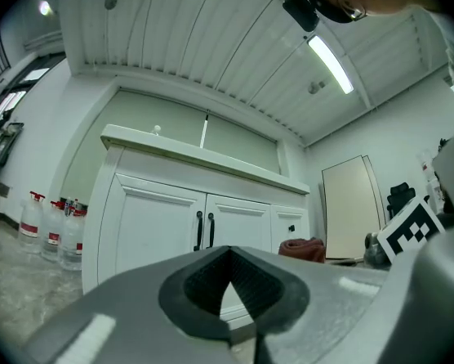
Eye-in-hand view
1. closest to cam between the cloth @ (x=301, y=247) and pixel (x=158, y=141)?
The cloth @ (x=301, y=247)
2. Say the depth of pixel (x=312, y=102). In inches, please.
~77.7 inches
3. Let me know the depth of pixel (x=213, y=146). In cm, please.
~197.6 centimeters
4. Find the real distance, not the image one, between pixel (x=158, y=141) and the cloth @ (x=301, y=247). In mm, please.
~436 millimeters
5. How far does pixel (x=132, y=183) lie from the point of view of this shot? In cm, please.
~30.8 centimeters
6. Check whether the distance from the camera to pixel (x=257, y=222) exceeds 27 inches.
Nope
